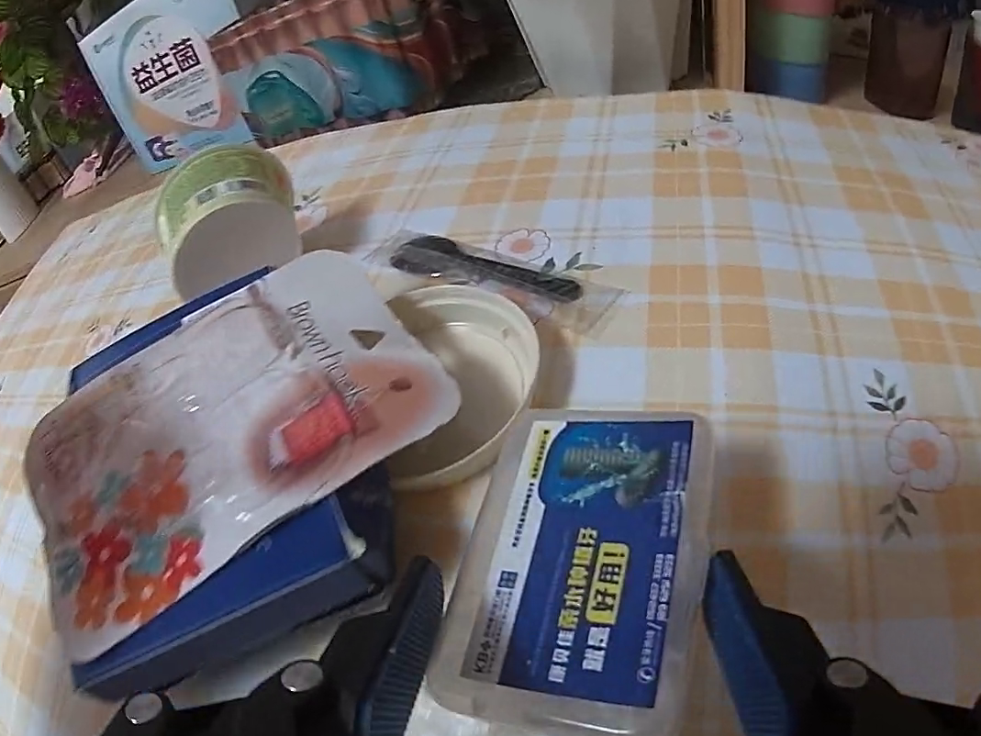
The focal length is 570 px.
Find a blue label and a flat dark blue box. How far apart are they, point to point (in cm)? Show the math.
Blue label: pixel (591, 564), depth ≈ 11.2 cm
Flat dark blue box: pixel (243, 610), depth ≈ 12.9 cm
Offset across the image ≈ 9.6 cm
Depth offset = 12.9 − 11.2 = 1.7 cm
Distance = √(offset across the image² + depth offset²) = √(9.6² + 1.7²) = 9.7 cm
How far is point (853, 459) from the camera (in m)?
0.178
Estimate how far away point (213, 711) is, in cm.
6.7
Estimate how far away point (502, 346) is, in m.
0.225
